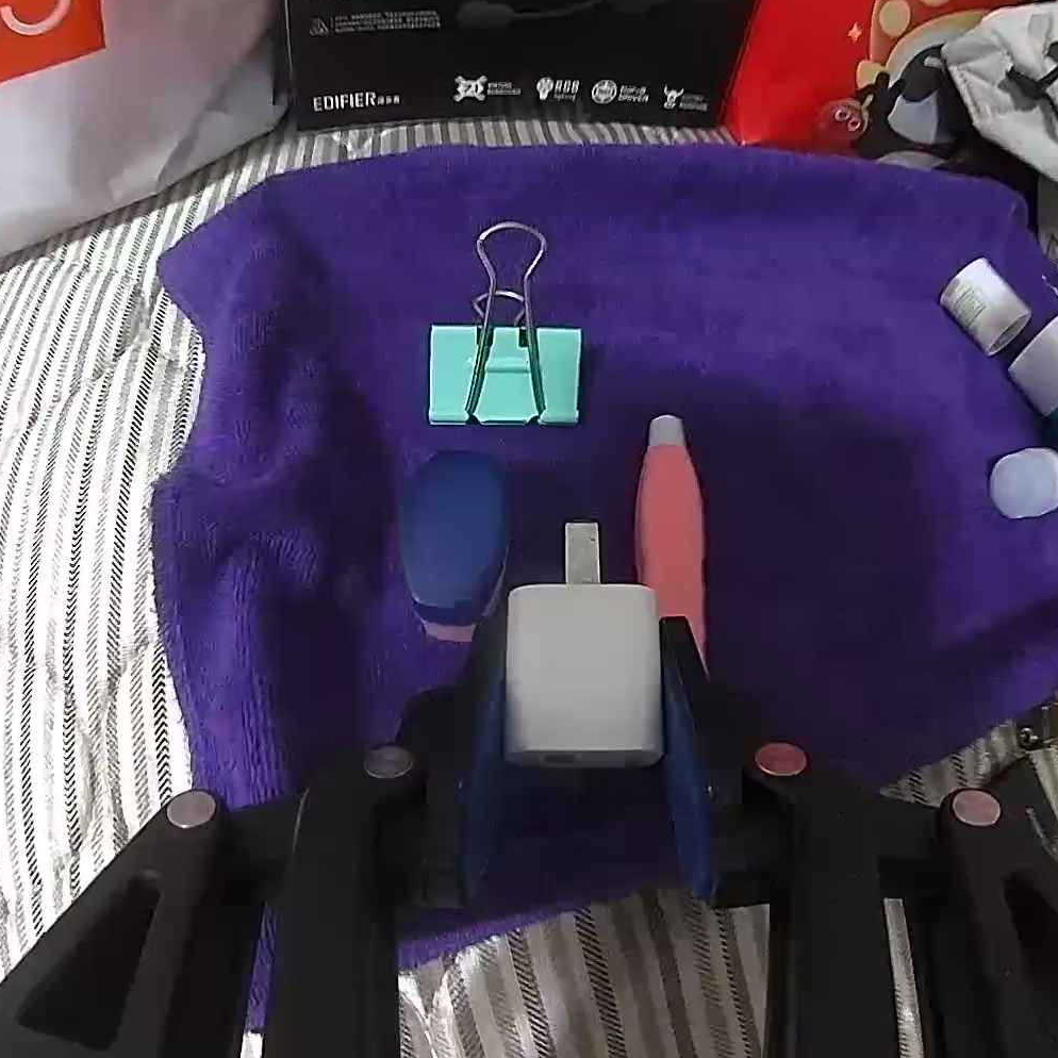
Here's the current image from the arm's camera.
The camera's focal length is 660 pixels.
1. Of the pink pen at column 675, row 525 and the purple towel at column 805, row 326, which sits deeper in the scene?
purple towel
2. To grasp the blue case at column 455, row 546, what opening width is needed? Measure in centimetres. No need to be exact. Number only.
2
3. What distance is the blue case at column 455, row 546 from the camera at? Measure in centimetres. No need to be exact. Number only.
13
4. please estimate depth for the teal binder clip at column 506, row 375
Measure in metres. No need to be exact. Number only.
0.18
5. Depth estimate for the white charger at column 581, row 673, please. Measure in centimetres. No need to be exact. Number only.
10
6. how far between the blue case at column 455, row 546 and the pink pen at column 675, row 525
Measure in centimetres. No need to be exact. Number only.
6
